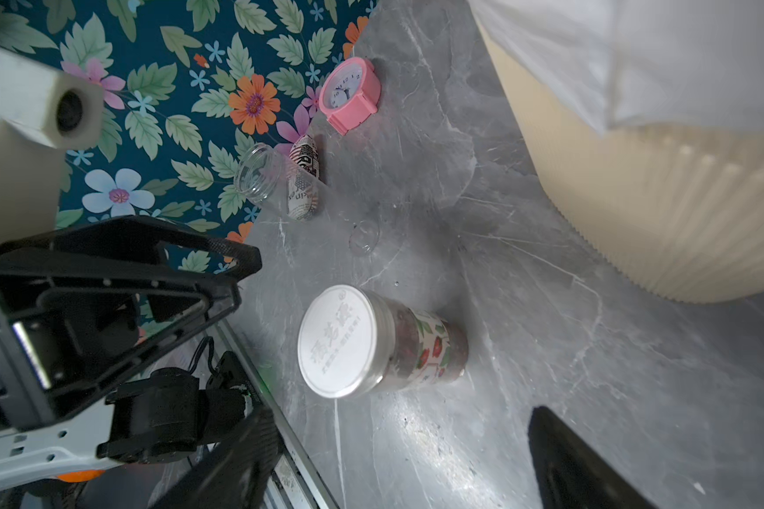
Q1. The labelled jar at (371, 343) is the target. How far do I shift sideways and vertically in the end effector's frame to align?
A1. left 1.3 centimeters, down 2.9 centimeters

